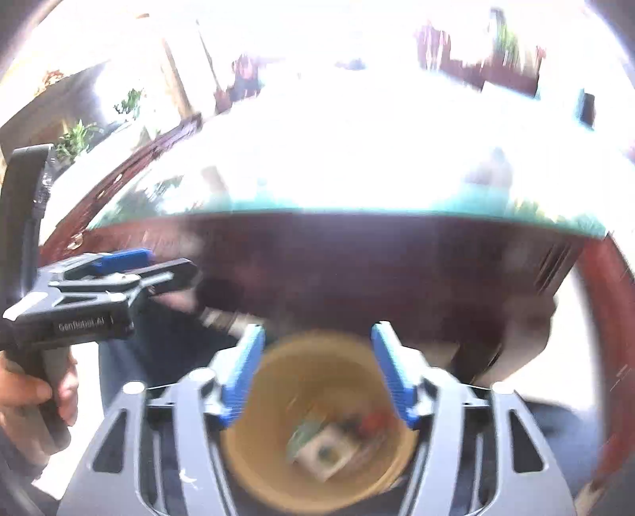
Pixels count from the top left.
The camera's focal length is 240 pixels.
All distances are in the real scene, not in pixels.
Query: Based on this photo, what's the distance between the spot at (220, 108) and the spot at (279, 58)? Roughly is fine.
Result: 0.8 metres
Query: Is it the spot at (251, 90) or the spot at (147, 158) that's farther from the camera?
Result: the spot at (251, 90)
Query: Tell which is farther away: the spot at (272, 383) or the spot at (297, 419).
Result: the spot at (297, 419)
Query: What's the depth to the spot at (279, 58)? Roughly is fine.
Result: 1.7 metres
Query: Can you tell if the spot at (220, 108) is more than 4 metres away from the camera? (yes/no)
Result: no
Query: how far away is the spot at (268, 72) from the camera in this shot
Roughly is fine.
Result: 1.8 metres
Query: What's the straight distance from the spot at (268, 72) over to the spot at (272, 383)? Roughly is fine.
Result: 2.6 metres
